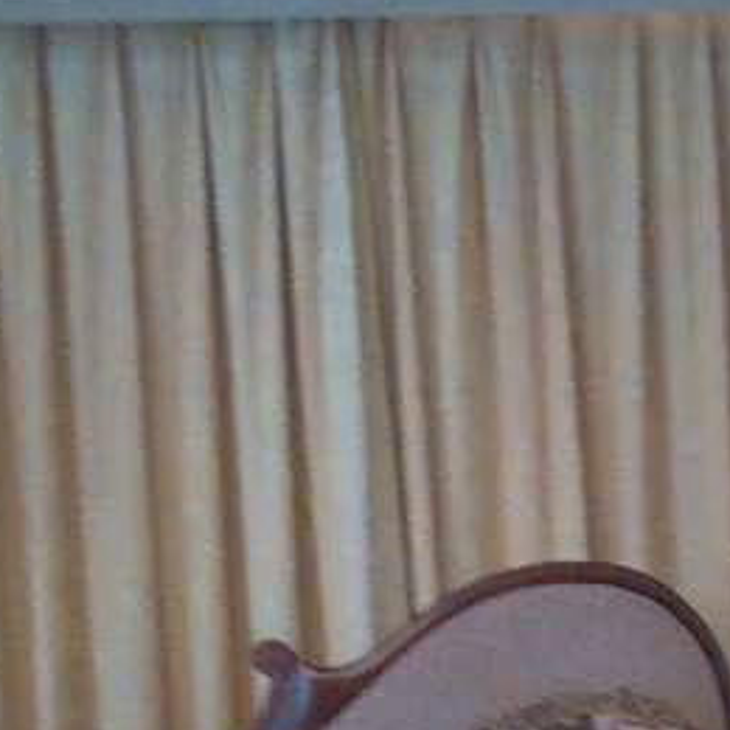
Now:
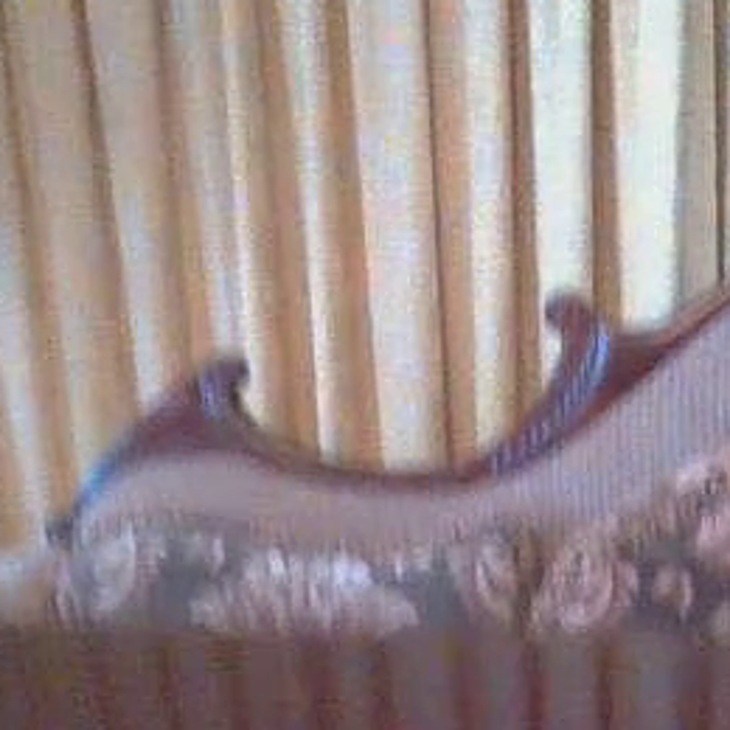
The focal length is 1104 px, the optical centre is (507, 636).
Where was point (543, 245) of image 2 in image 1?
[253, 603]
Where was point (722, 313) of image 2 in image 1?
[407, 652]
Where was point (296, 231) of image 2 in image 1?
[22, 594]
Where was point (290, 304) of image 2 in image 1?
[14, 660]
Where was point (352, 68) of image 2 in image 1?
[78, 458]
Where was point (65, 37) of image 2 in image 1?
out of view
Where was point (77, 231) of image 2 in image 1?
out of view
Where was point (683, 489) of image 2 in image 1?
out of view
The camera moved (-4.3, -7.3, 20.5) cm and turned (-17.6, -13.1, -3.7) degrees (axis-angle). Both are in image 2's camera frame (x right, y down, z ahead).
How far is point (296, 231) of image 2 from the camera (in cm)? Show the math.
Match in image 1: (22, 594)
Lens distortion: small
Without the rotation = (22, 594) rotated by (17.6, 13.1, 3.7) degrees = (296, 230)
Shift in y = 230 - 231 = -1 px, too small to triangulate
Depth by eye: about 220.9 cm
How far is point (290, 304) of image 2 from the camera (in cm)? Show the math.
Match in image 1: (14, 660)
Lens distortion: small
Without the rotation = (14, 660) rotated by (17.6, 13.1, 3.7) degrees = (290, 298)
Shift in y = 298 - 304 = -6 px, too small to triangulate
Depth by eye: about 225.4 cm
